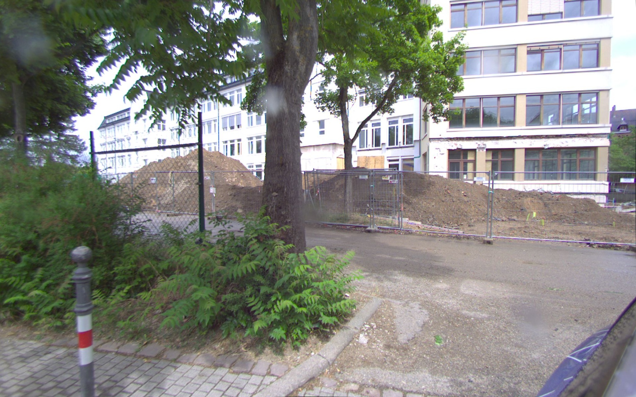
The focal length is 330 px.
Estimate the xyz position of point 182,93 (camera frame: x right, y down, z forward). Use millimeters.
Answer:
(-1018, -759, 2549)

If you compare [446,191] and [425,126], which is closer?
[446,191]

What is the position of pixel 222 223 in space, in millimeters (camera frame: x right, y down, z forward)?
(-1025, 314, 3694)

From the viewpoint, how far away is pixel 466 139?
89.5 ft

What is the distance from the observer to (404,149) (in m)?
34.9

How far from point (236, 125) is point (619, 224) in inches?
1917

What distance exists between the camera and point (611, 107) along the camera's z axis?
25015 millimetres

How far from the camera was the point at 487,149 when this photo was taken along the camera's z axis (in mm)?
26952

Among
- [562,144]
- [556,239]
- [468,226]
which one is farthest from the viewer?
[562,144]

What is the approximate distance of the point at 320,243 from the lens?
28.4 feet

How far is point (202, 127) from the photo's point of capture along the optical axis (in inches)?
157

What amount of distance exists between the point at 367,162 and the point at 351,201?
25729 millimetres

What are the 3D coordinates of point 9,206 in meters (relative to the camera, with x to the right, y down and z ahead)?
(-3.33, 0.13, 3.60)

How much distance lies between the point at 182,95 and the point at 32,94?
37.3ft

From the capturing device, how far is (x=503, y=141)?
26.6 m

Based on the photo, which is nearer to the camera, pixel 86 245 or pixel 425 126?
pixel 86 245

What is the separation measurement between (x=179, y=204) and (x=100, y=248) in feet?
48.0

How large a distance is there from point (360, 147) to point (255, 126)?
17.6 metres

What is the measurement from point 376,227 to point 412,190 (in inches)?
210

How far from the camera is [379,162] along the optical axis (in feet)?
121

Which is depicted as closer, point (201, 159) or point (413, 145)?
point (201, 159)

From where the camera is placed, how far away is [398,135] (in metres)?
35.3

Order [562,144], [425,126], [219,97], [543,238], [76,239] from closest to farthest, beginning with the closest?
[219,97], [76,239], [543,238], [562,144], [425,126]
